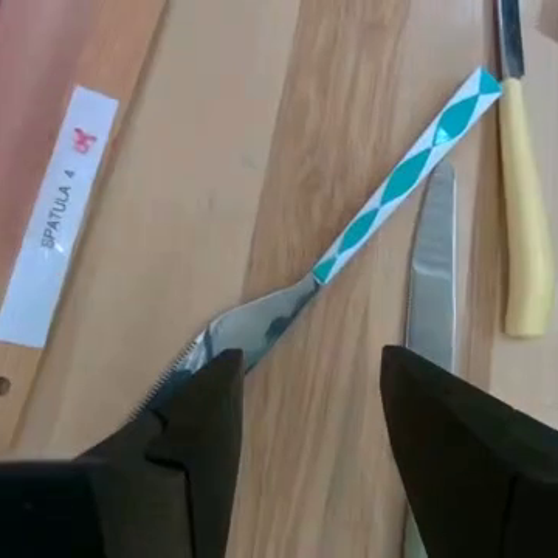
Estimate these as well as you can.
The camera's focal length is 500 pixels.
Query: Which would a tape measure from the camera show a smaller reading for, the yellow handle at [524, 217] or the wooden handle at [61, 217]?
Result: the wooden handle
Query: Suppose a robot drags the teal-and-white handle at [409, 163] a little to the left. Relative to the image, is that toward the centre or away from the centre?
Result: toward the centre
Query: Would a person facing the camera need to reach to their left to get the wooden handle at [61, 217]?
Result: no
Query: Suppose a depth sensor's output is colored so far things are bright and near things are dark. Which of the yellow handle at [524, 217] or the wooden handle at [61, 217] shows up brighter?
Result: the yellow handle
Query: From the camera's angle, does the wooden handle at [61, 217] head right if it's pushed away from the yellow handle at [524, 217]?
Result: no
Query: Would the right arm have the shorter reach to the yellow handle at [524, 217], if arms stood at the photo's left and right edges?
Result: yes
